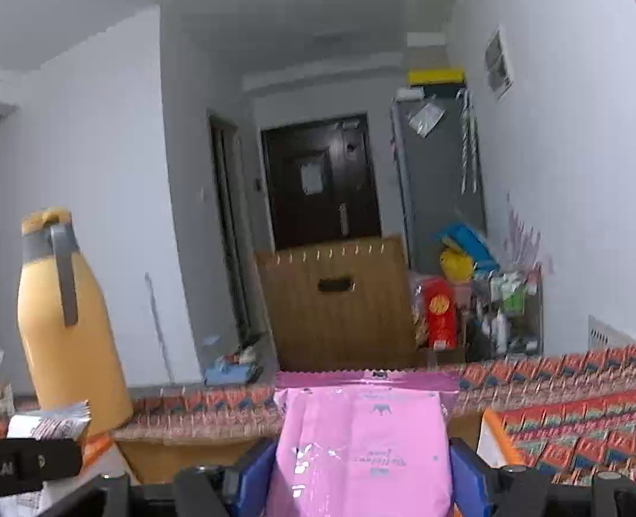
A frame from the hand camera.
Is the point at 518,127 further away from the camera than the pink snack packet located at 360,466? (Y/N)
Y

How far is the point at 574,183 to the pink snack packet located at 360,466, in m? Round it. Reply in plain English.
Between the point at 574,183 and the pink snack packet located at 360,466, the distance is 1.57 m.

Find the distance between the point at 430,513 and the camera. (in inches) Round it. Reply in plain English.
The point at 430,513 sits 4 in from the camera.

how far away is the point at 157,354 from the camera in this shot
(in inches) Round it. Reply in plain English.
In this image, the depth of the point at 157,354 is roughly 111 in.

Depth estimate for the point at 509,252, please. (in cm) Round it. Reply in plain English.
The point at 509,252 appears at a camera distance of 232 cm.

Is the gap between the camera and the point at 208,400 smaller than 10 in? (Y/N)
N

